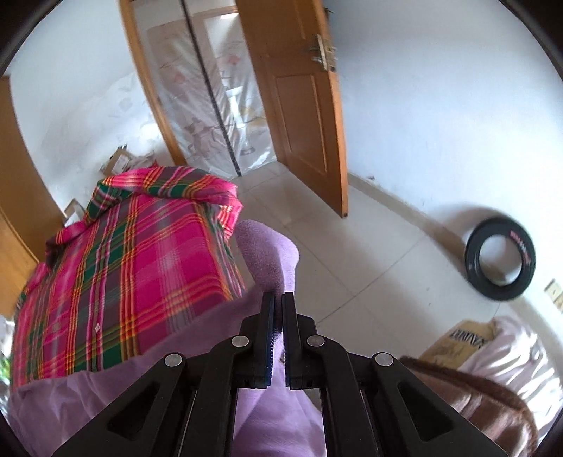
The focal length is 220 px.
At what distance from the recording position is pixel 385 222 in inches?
44.91

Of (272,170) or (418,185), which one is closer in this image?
(418,185)

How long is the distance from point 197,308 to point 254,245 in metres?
0.100

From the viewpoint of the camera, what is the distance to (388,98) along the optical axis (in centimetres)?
79.8

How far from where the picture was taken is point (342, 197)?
1.145 metres

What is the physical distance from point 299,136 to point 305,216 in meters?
0.525

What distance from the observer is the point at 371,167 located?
1.216m

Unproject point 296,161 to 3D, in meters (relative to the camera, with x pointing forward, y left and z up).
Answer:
(1.544, -0.115, 0.604)

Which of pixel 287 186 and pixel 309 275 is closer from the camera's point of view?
pixel 309 275

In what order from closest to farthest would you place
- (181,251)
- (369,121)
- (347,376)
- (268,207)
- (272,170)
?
(347,376) < (181,251) < (369,121) < (268,207) < (272,170)

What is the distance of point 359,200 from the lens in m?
1.313

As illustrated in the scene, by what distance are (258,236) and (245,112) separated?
1.826m

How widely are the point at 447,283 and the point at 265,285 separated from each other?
1.059m

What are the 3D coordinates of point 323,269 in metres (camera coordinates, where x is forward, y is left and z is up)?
(1.037, -0.206, -0.131)

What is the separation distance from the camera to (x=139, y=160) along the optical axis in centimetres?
100.4

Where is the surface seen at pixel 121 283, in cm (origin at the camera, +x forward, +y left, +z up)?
(23.9, 22.1, -5.7)

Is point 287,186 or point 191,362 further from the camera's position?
point 287,186

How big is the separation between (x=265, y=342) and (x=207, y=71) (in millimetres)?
1842

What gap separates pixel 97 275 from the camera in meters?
0.266

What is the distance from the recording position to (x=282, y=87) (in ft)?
3.678

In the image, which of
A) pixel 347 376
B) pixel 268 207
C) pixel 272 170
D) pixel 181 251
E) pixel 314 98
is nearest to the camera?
pixel 347 376

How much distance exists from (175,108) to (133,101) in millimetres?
412

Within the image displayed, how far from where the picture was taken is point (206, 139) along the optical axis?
5.084ft
